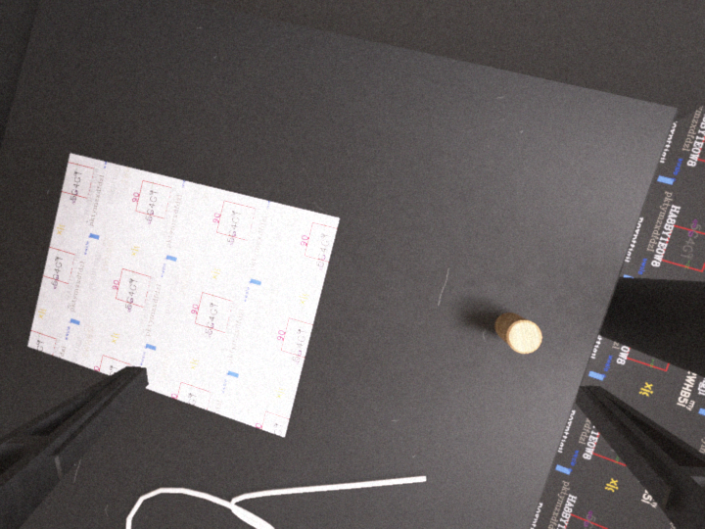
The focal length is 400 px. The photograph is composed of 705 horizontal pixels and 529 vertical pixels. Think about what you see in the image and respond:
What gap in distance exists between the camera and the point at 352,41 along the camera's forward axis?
1.187ft

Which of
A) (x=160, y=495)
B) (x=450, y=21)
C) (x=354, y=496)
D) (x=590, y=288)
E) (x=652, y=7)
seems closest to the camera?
(x=652, y=7)

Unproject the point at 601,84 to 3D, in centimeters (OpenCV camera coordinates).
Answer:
(19.7, -14.2, 31.5)

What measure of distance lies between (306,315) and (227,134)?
19.0cm

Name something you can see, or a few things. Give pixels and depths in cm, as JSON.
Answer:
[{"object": "cylinder", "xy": [518, 332], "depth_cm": 28.6}]

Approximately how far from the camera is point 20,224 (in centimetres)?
42.7

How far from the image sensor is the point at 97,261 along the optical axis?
1.343 feet

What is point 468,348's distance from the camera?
0.342 metres

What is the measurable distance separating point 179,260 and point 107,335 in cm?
11.2

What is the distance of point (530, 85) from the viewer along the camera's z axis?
334mm

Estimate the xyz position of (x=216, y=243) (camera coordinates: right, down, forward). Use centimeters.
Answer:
(-13.1, -2.0, 38.5)

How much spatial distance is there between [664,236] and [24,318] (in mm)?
1205

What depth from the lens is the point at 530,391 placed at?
13.12 inches

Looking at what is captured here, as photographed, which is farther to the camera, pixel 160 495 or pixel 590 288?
pixel 160 495

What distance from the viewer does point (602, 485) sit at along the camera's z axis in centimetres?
95.8

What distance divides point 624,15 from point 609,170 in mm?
121

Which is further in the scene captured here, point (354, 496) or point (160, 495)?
point (160, 495)

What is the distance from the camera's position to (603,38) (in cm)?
26.3
